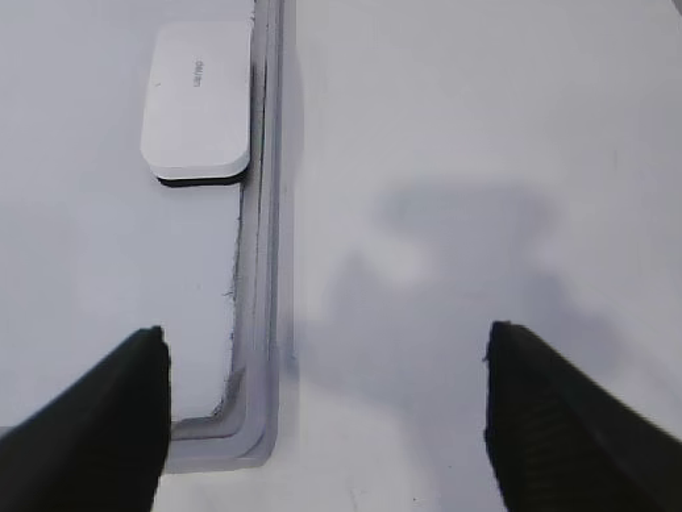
Calculate the distance from point (21, 104) to the white table near (500, 98). I need it in centimeters.
31.8cm
So how far away from us is point (535, 238) in this picture, in centimeters?
37.1cm
For this photo, is the white table near (500, 98) or point (410, 502) closer to the camera?
point (410, 502)
